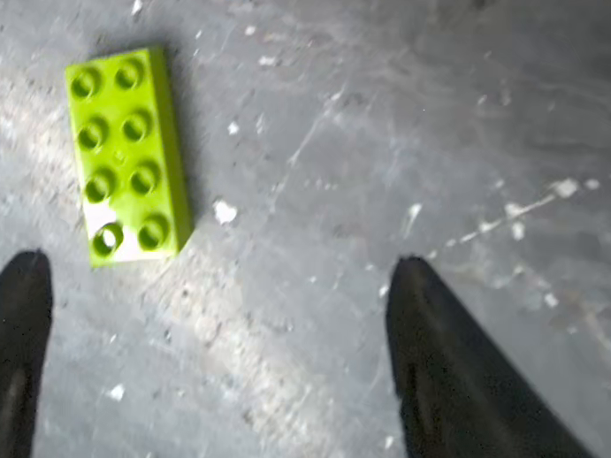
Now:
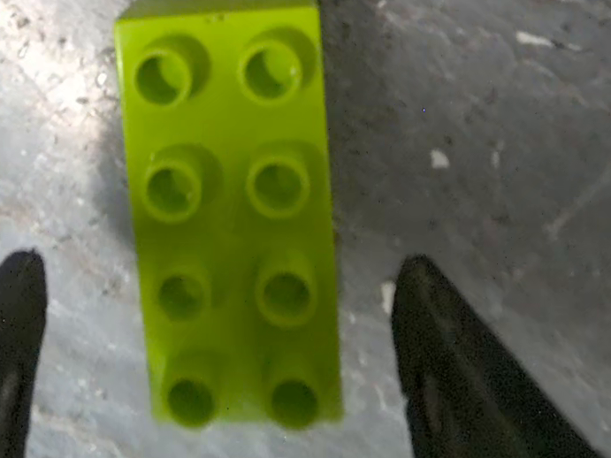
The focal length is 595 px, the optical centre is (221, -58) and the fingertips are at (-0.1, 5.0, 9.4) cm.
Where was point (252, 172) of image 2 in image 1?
[122, 124]
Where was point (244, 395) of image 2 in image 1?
[127, 239]
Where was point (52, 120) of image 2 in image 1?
[47, 131]
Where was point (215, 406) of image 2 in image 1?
[114, 244]
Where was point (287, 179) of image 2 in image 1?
[137, 126]
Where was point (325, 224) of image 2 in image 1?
[157, 147]
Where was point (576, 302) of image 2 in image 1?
[311, 200]
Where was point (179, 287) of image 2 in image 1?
[94, 186]
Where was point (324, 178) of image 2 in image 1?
[156, 126]
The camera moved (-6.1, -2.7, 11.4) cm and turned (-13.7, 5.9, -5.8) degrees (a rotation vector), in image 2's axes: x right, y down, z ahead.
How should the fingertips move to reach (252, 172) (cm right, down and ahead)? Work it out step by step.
Match in image 1: (122, 124)
Lens distortion: small
Without the rotation = (122, 124) rotated by (13.7, -5.9, 5.8) degrees = (52, -35)
Shift in y = -35 − 172 = -207 px
Pixels from centre = -35 − (-58) = 23 px
Depth = (focal length × move down − pixels from centre × move ahead) ÷ shift = (595 × (-2.7) − 23 × 11.4) ÷ (-207) = (-1606.5 − 262.2) ÷ (-207) = -1868.7 ÷ (-207) = 9.0 cm
Right of the camera ≈ 0.5 cm
Down from the camera ≈ 3.3 cm
From the fingertips = (right, down, depth) − fingertips = (0.5, 3.3, 9.0) − (-0.1, 5.0, 9.4) = (0.6, -1.7, -0.4) cm
Between the fingers? maybe
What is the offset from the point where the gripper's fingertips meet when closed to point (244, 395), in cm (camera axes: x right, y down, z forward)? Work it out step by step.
Match in image 1: (127, 239)
Lens distortion: small
Without the rotation = (127, 239) rotated by (13.7, -5.9, 5.8) degrees = (52, 69)
Shift in y = 69 − 395 = -326 px
Pixels from centre = 69 − (-58) = 127 px
Depth = (focal length × move down − pixels from centre × move ahead) ÷ shift = (595 × (-2.7) − 127 × 11.4) ÷ (-326) = (-1606.5 − 1447.8) ÷ (-326) = -3054.3 ÷ (-326) = 9.4 cm
Right of the camera ≈ 0.4 cm
Down from the camera ≈ 6.7 cm
From the fingertips = (right, down, depth) − fingertips = (0.4, 6.7, 9.4) − (-0.1, 5.0, 9.4) = (0.5, 1.7, 0.0) cm
Between the fingers? maybe
